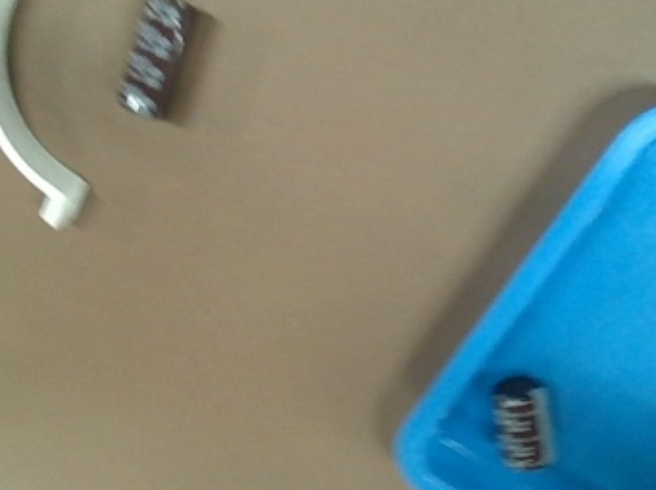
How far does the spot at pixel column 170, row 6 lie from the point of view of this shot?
About 37.5 cm from the camera.
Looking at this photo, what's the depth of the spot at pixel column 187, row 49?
Roughly 40.8 cm.
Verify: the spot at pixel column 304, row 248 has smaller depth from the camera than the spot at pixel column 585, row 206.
no
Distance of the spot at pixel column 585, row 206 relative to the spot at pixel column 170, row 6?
Roughly 23.1 cm.
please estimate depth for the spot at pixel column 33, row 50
About 41.8 cm from the camera.
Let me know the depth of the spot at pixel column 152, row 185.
It's roughly 43.4 cm from the lens.
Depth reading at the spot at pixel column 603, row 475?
It's 45.5 cm away.
